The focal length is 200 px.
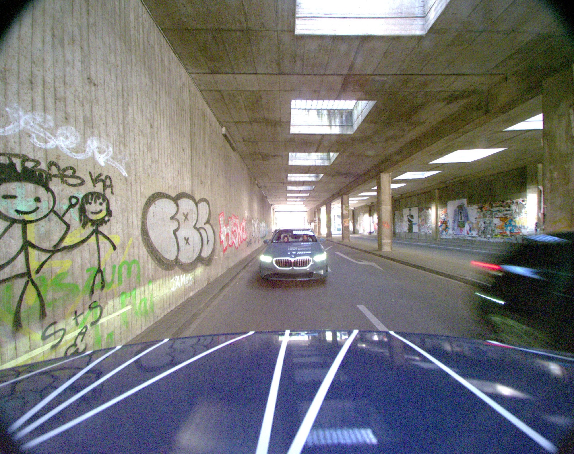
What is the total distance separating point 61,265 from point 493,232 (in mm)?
19011

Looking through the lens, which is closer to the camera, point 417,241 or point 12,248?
point 12,248

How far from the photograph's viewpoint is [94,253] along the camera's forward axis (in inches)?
86.9

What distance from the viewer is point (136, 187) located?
291cm

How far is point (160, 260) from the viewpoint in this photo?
11.2 ft

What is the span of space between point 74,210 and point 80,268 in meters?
0.59

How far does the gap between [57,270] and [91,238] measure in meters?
0.44

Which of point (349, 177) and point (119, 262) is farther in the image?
point (349, 177)

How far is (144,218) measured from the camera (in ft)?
10.0

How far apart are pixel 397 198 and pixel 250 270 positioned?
2189cm

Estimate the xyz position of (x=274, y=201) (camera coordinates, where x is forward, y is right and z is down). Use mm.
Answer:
(26406, -1800, -3627)

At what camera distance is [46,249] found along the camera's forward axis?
179 centimetres

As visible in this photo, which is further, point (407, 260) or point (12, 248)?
point (407, 260)

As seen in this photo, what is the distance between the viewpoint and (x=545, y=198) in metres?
3.84

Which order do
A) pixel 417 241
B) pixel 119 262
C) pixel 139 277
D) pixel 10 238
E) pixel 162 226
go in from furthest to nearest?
pixel 417 241 > pixel 162 226 > pixel 139 277 > pixel 119 262 > pixel 10 238

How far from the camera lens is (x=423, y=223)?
64.7ft

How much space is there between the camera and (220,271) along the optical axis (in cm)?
631

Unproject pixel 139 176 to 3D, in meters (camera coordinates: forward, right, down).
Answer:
(2.96, -2.19, -0.77)

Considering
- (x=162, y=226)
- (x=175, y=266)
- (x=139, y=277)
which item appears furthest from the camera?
(x=175, y=266)

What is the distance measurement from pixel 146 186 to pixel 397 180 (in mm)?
15883

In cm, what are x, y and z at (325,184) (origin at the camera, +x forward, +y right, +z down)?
(1550, 290, -344)

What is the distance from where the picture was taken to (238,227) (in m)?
9.07

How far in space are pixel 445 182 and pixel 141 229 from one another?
20.7m
